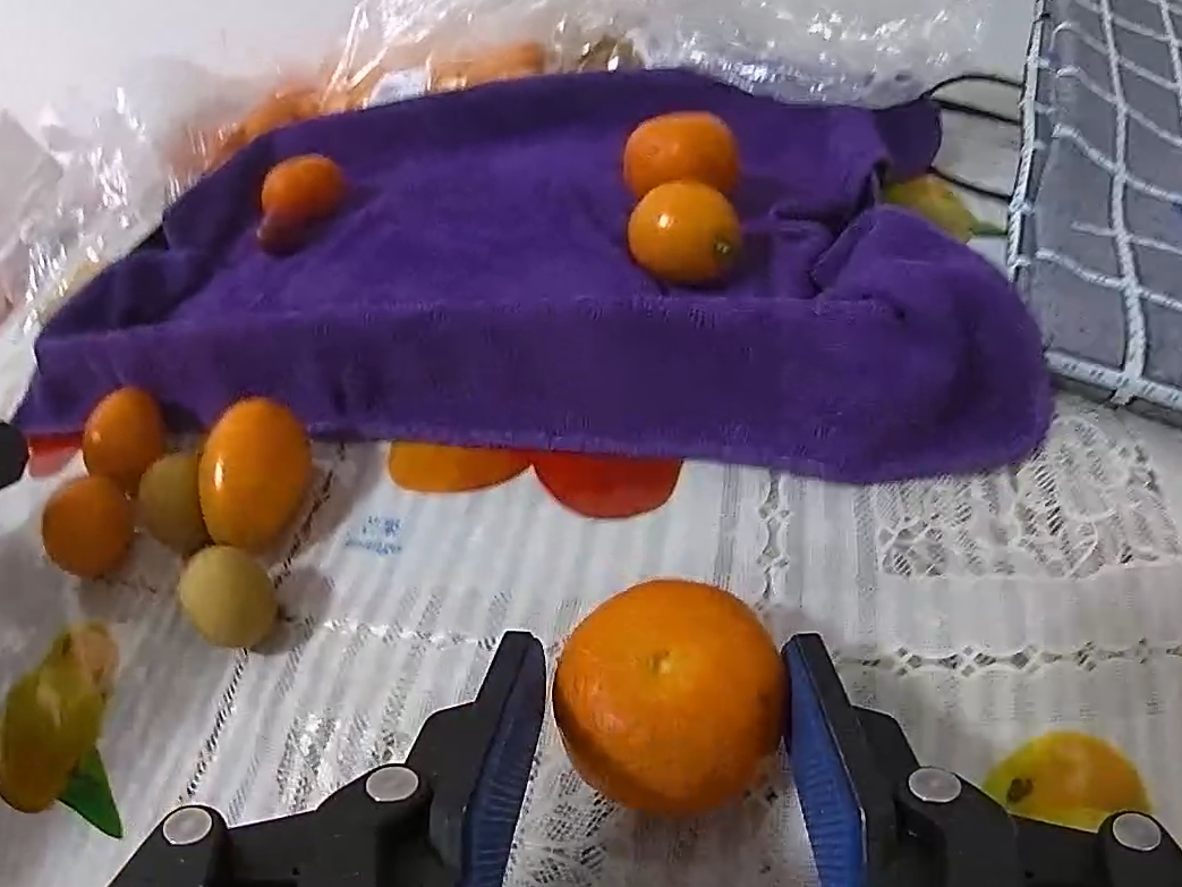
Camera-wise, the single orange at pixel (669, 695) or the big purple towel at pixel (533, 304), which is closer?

the single orange

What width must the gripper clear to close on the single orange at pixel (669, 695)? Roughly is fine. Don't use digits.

four centimetres

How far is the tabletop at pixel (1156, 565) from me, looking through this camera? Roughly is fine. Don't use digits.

thirteen centimetres

